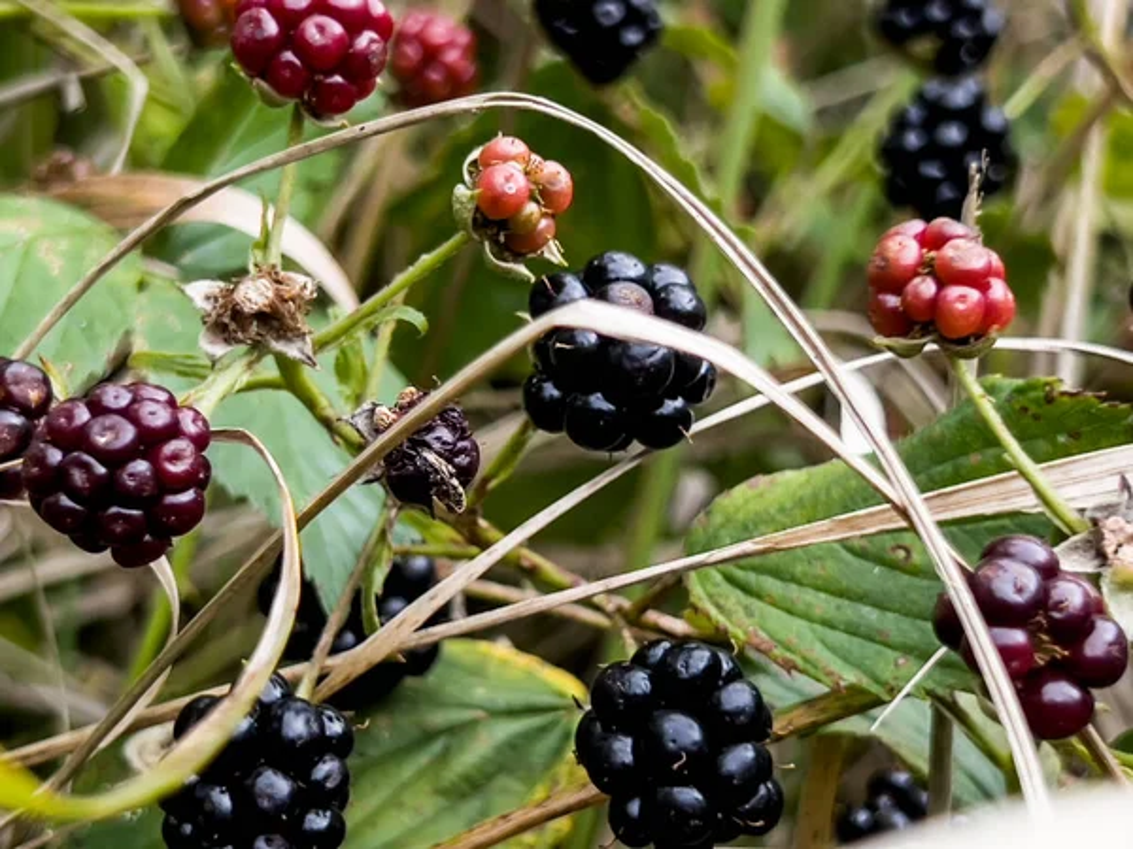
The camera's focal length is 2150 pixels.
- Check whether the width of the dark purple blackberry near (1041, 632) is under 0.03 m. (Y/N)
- Y
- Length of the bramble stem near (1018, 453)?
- around 0.019 m
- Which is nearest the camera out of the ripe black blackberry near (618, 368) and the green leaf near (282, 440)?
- the ripe black blackberry
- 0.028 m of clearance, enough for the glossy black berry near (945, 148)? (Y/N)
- Y
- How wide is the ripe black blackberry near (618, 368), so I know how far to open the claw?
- around 0.016 m
